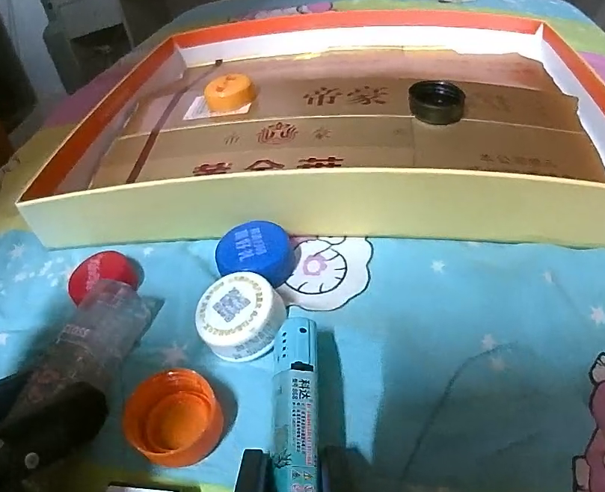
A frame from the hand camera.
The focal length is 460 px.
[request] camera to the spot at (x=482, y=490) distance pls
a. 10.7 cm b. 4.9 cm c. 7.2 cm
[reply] a.
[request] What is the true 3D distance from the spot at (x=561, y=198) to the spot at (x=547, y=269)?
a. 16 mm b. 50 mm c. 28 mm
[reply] c.
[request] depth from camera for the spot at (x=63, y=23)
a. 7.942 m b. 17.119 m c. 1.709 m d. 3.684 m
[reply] c.
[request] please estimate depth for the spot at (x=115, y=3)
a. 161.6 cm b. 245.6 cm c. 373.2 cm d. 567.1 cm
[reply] a.
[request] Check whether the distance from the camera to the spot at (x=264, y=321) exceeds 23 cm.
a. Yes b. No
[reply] b.
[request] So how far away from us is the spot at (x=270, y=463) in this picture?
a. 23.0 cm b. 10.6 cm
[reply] b.
